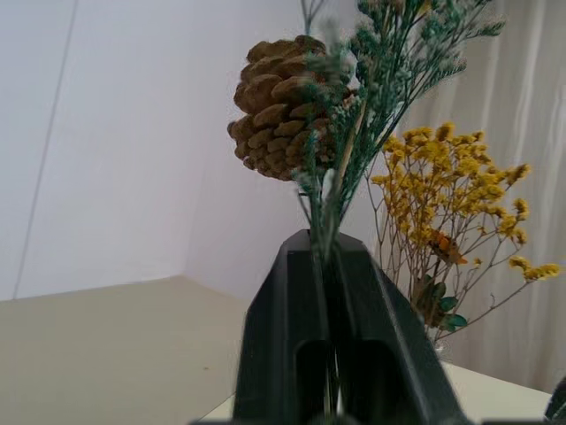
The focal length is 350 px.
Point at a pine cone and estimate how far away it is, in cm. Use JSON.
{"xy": [270, 136], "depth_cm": 10.6}
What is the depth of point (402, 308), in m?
0.066
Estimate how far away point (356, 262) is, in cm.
7.2
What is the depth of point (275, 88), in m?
0.104
